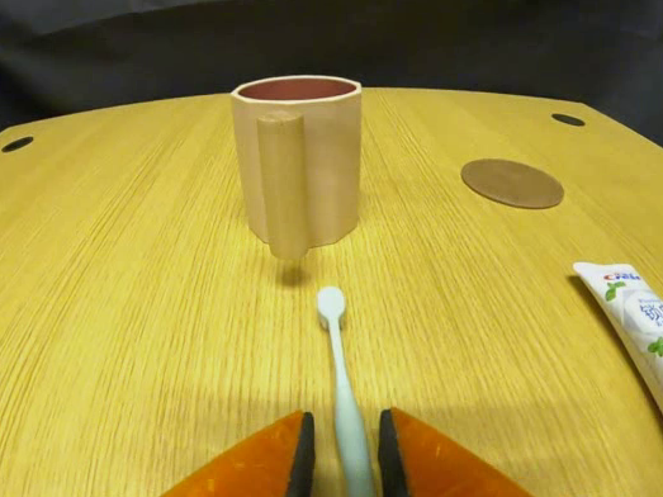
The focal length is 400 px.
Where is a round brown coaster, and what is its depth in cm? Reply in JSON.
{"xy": [505, 180], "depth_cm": 32.8}
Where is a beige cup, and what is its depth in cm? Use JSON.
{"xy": [297, 114], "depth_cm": 17.1}
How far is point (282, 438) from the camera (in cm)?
12.3
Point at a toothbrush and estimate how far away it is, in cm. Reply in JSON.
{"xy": [331, 298], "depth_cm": 20.1}
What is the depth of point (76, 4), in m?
0.41
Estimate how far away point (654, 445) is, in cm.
13.1
